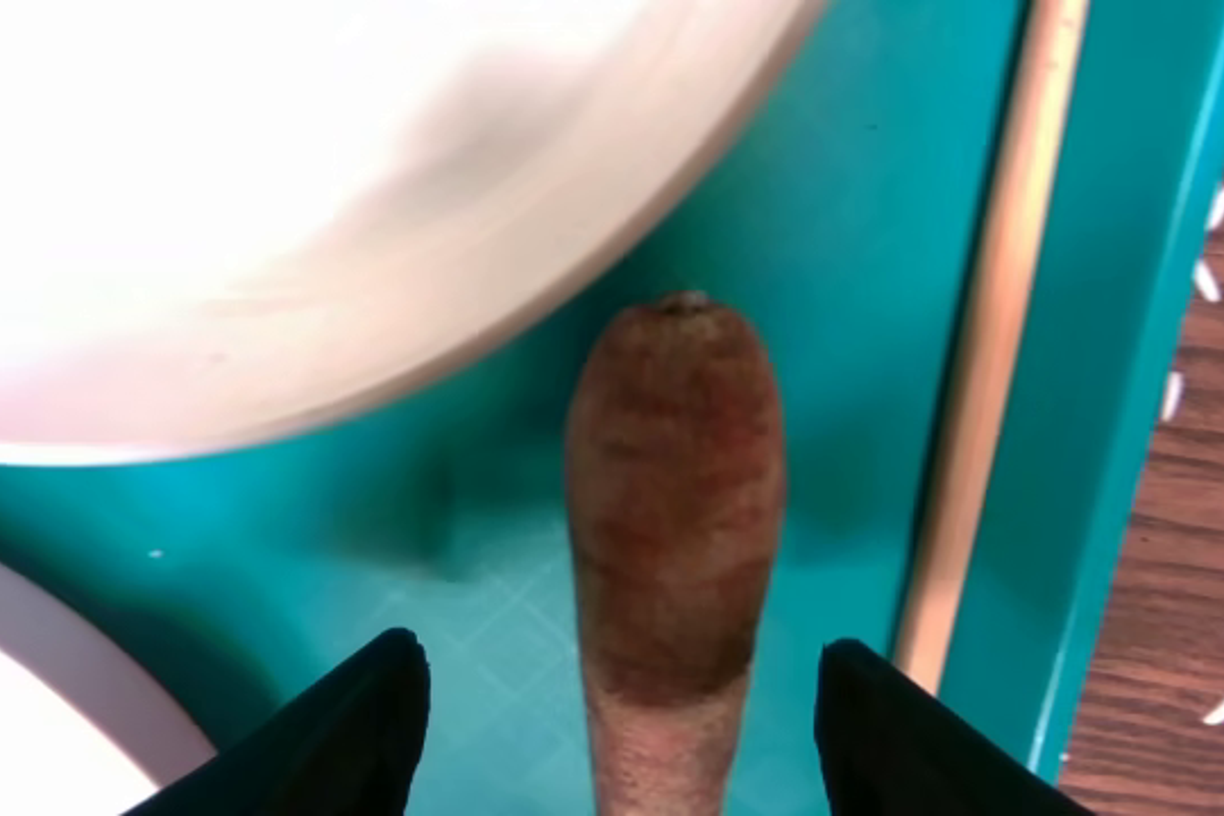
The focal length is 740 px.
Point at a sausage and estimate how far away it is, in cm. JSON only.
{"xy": [676, 422], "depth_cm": 7.8}
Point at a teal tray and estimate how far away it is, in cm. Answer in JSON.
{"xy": [243, 558], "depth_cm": 10.8}
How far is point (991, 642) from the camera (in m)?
0.108
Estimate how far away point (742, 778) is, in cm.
12.3
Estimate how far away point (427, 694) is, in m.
0.099
